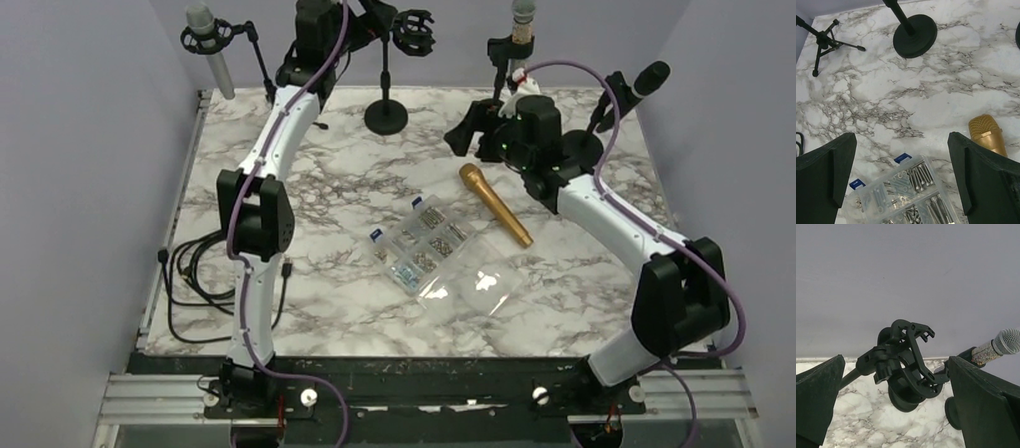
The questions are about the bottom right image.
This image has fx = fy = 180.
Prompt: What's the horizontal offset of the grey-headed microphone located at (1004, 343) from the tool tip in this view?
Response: 0.193 meters to the right

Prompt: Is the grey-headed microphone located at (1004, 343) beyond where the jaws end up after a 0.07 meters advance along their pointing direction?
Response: yes

